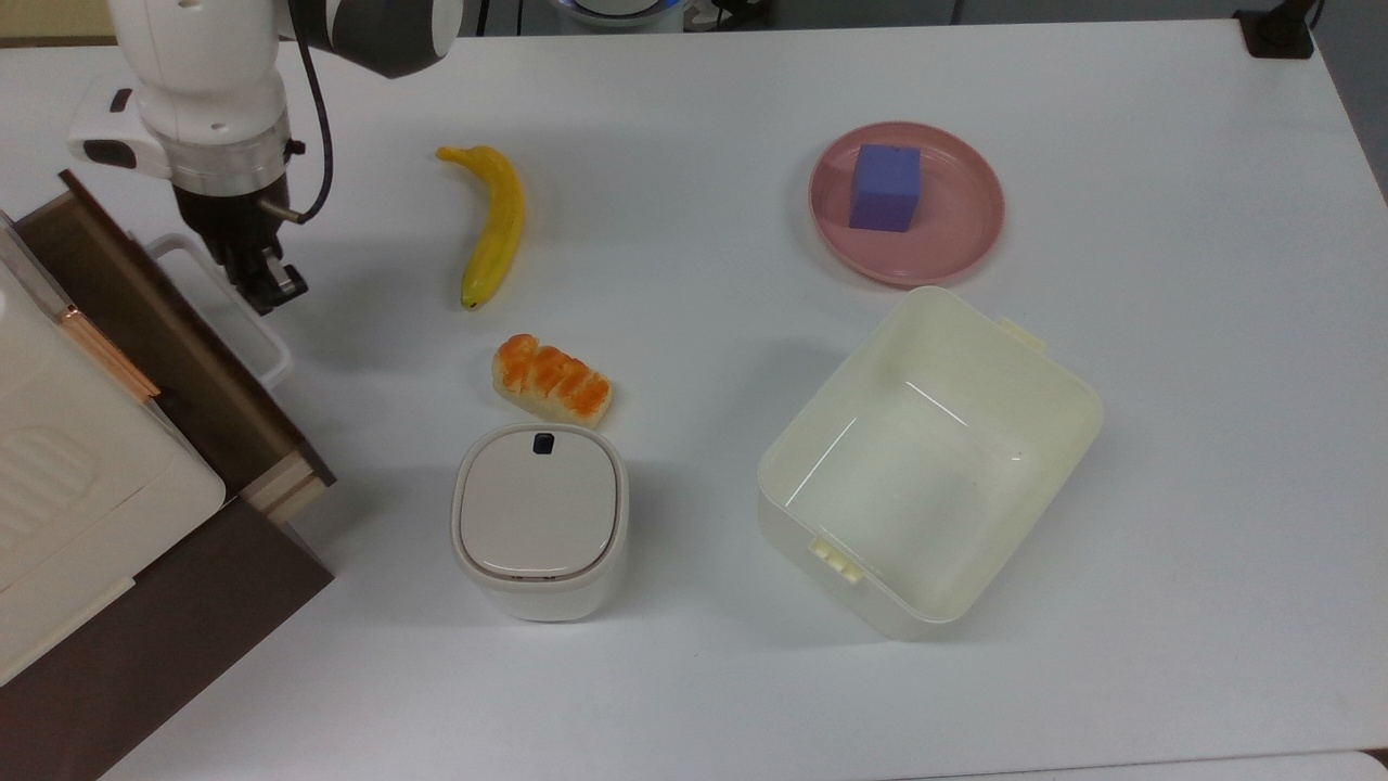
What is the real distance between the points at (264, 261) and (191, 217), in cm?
5.7
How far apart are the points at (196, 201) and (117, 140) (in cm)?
5.9
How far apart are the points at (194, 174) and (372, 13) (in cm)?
15.4
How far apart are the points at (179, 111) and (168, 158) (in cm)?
4.6
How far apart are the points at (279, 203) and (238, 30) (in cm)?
16.1
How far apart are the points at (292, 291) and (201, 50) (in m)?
0.218
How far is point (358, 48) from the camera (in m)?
0.609
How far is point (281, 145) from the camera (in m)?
0.633
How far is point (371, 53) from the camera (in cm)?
61.1
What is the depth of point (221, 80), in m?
0.557
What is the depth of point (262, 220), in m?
0.675
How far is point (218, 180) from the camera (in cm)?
62.0
